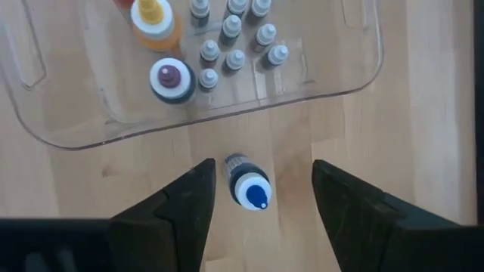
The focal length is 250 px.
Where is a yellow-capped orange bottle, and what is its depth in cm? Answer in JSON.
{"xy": [156, 21], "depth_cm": 16.3}
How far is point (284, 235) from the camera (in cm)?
29.4
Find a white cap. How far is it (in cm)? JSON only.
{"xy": [210, 50], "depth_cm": 23.5}
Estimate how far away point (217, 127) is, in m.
0.27
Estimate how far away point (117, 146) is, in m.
0.26
